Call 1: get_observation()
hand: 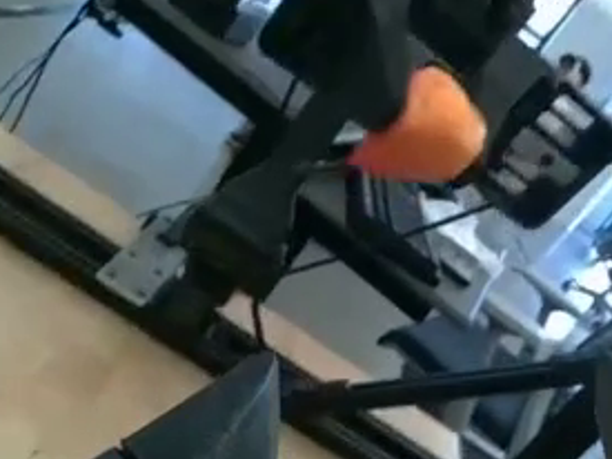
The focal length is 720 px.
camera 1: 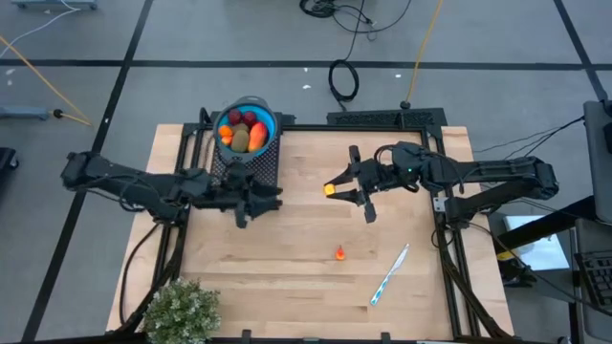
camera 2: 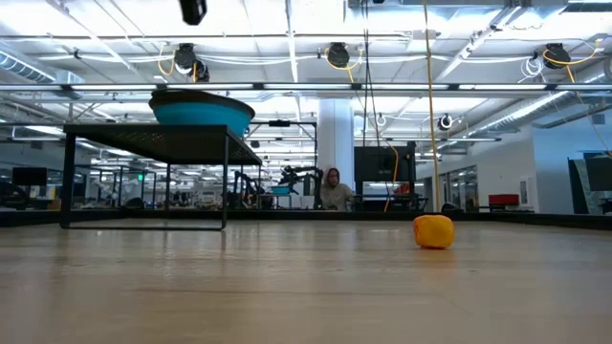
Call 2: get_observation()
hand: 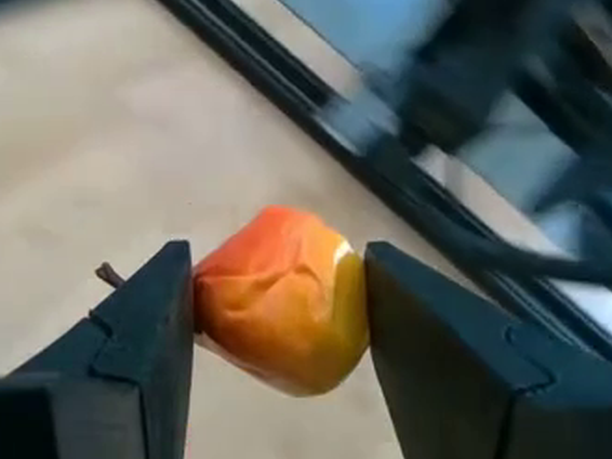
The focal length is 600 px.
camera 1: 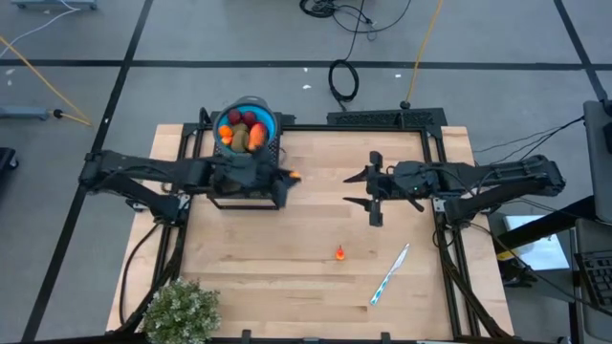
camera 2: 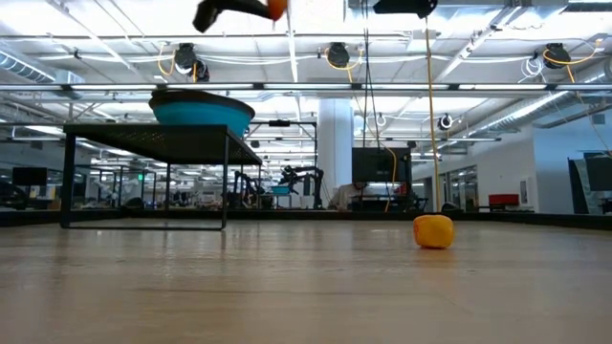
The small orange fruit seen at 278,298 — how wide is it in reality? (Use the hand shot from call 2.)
2.9 centimetres
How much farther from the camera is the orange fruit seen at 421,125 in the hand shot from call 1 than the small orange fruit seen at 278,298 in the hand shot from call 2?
10.1 centimetres
